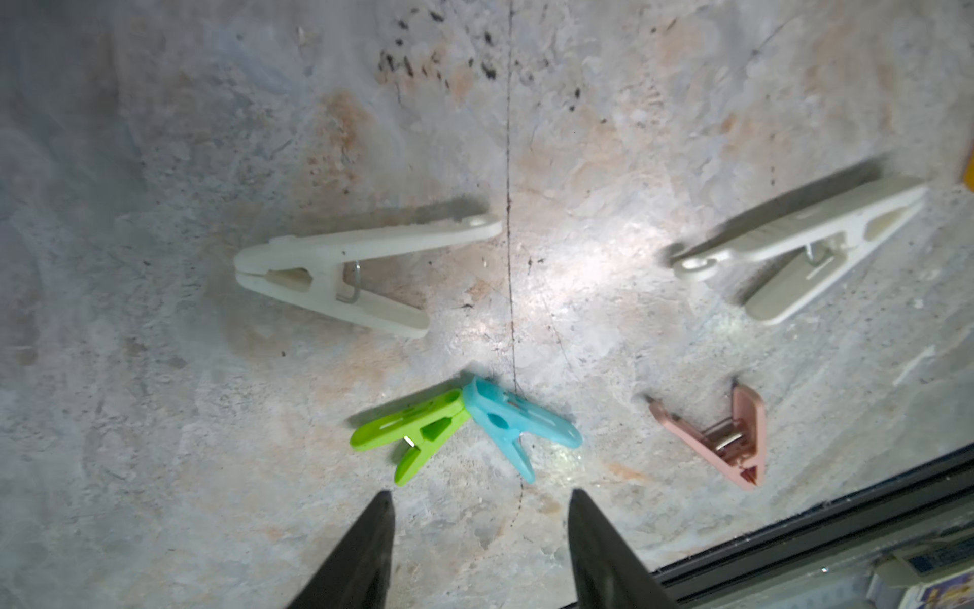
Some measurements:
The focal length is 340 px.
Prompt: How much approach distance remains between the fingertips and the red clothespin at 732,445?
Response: About 2 inches, forward only.

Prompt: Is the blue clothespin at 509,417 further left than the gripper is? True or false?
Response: false

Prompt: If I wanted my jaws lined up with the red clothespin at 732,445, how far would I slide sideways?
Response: 5 inches to the right to line up with the red clothespin at 732,445.

